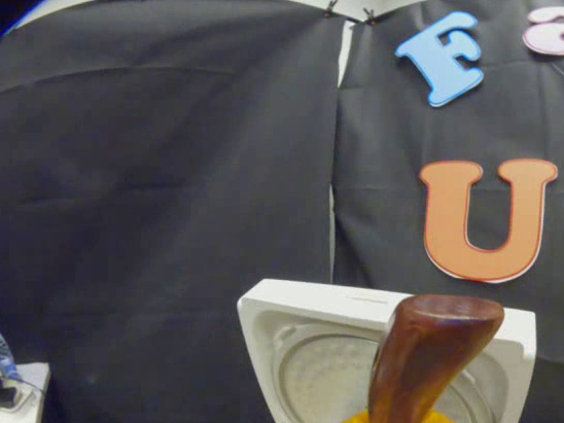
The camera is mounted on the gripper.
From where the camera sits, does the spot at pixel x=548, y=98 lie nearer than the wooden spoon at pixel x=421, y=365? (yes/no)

no

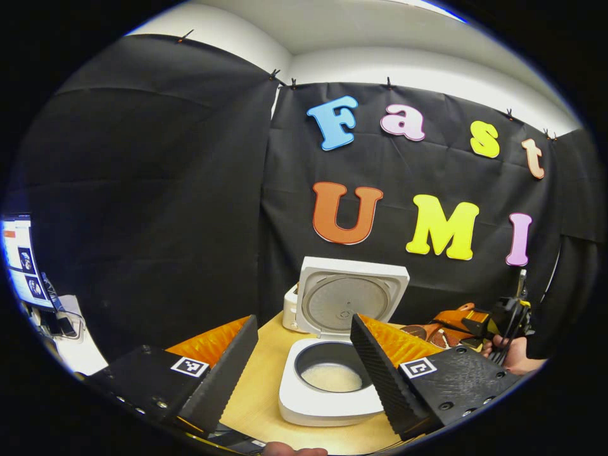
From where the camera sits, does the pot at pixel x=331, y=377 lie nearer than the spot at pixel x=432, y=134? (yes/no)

yes

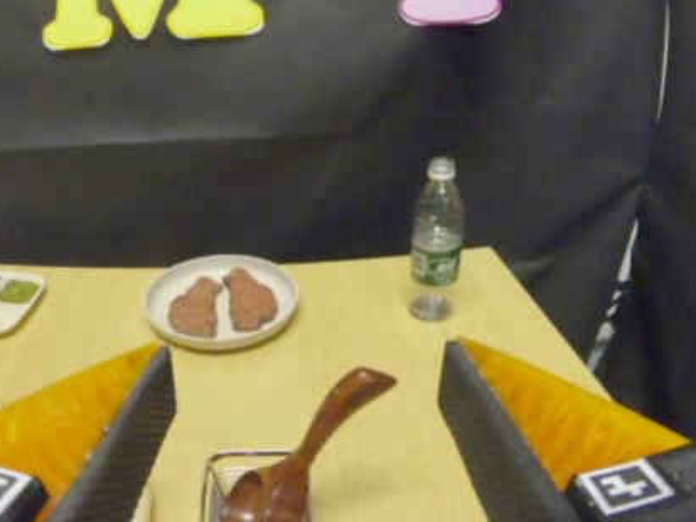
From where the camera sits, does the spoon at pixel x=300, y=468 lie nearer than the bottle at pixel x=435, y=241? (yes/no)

yes

